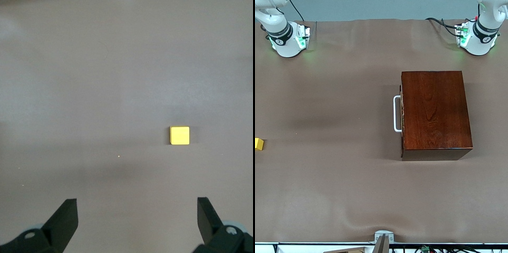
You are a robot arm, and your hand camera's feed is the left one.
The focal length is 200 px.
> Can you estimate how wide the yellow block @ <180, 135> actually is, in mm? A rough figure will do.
55
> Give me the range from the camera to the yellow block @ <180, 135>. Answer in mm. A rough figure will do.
562
